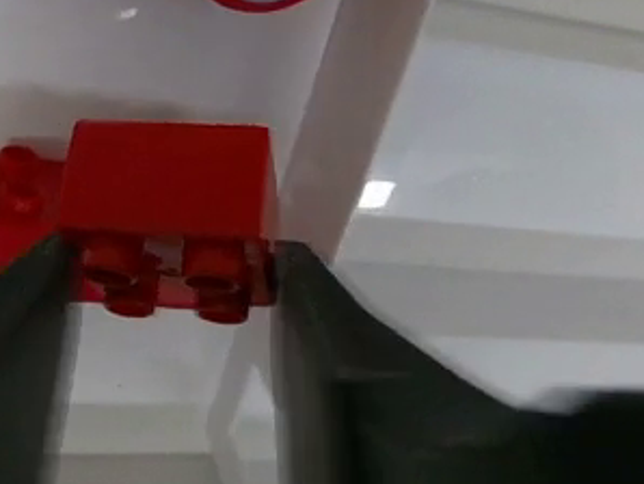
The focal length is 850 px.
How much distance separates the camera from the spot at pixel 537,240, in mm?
roughly 271 mm
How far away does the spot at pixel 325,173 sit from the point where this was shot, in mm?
roughly 213 mm
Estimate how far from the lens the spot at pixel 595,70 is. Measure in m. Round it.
roughly 0.24 m
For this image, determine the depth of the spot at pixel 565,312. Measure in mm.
roughly 295 mm
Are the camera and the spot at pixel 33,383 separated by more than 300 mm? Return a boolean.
false
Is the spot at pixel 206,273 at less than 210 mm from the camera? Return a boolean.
true
